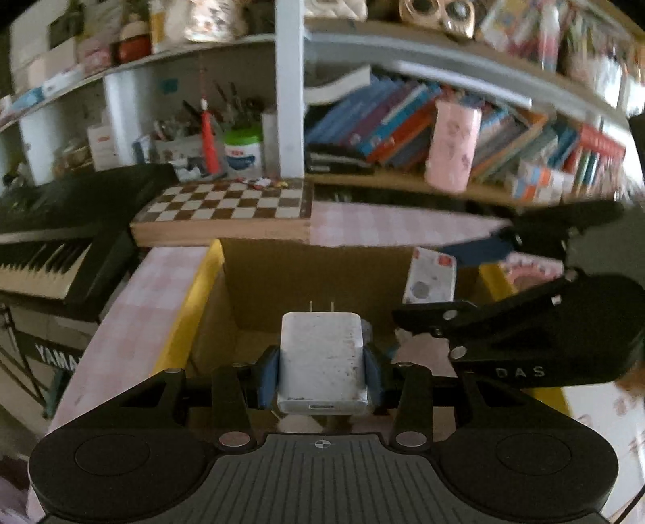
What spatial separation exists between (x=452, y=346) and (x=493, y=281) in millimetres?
133

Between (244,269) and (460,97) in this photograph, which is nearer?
(244,269)

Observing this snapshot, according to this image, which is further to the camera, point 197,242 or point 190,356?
point 197,242

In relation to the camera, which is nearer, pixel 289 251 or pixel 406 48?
pixel 289 251

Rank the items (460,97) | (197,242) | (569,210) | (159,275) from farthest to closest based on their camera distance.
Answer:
(460,97)
(197,242)
(159,275)
(569,210)

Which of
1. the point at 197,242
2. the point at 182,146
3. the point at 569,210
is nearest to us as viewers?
the point at 569,210

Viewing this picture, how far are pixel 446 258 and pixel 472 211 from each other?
464mm

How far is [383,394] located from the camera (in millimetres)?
96

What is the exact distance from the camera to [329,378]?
0.13 meters

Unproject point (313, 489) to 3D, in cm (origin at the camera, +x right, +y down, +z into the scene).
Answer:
(-0.2, 3.9, 4.6)

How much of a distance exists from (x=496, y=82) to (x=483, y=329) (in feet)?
2.31

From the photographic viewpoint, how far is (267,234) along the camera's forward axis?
0.41 meters

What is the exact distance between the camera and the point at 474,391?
7.5cm

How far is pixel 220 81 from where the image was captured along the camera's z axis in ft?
1.97

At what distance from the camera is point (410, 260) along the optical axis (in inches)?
9.49

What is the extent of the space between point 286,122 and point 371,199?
233mm

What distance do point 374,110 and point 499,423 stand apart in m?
0.57

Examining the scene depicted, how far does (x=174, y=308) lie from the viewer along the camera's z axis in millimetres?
331

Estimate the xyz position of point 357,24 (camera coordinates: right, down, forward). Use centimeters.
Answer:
(5.1, -39.6, 34.5)

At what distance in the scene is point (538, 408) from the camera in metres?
0.06

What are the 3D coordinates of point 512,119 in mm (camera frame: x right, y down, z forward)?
(402, -339, 487)

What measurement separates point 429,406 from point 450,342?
62mm

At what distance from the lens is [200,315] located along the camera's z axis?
197 mm
